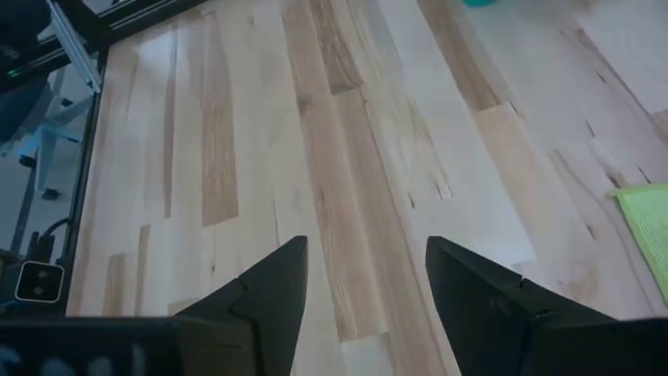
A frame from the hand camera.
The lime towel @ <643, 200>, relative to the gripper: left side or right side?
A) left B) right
B
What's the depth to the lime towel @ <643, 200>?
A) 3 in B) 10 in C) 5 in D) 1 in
B
